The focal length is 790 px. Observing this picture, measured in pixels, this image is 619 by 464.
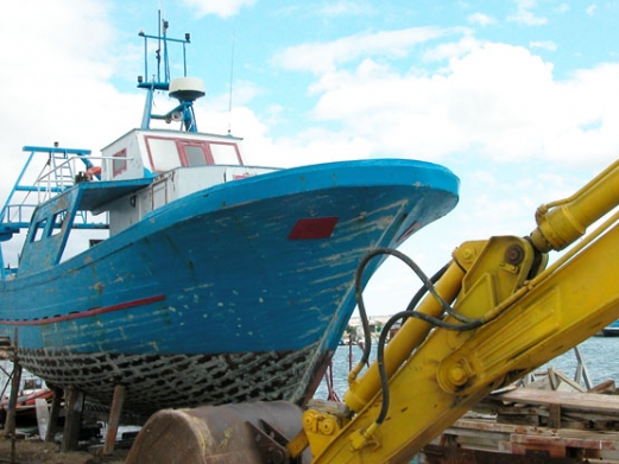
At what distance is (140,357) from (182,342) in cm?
93

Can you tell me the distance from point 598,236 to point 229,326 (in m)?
7.27

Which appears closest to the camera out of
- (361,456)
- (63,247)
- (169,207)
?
(361,456)

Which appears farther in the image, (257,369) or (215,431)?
(257,369)

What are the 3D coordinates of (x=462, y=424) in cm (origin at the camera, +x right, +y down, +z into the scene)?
(130, 163, 665)

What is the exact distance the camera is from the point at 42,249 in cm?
1384

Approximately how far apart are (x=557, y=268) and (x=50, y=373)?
12101 mm

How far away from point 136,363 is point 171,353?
32.8 inches

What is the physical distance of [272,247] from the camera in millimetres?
9575

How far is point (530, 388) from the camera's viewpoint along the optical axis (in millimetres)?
9377

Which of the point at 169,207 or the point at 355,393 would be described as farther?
the point at 169,207

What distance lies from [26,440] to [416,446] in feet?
44.6

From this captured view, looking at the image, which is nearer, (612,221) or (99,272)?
(612,221)

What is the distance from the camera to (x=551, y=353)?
3.63 metres

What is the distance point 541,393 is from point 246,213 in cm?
388

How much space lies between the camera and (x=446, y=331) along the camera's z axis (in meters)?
3.90

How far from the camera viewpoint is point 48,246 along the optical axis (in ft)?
44.3

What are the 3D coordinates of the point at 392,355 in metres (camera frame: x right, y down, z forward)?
(0.44, 0.65, 4.18)

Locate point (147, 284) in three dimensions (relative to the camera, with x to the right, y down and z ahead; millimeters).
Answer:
(-2093, 678, 10360)

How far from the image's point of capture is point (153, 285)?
10.3m

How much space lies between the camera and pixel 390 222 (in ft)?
32.0

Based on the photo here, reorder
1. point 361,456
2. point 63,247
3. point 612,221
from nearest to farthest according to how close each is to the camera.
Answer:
point 612,221
point 361,456
point 63,247

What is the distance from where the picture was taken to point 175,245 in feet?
32.2
